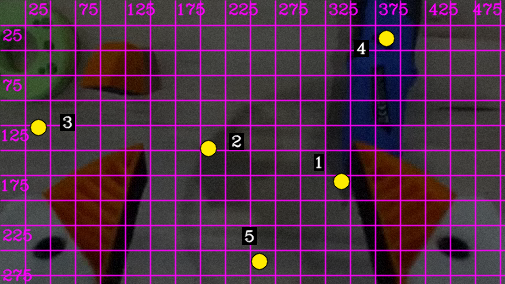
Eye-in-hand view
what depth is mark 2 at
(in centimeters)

Around 37.0 cm.

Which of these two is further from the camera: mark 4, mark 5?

Looks like mark 5.

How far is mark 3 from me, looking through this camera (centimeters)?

It's roughly 37.4 cm from the lens.

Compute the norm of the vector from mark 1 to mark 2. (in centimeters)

It's about 11.9 cm.

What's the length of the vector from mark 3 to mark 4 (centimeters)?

~30.5 cm

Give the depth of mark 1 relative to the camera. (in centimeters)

Approximately 36.8 cm.

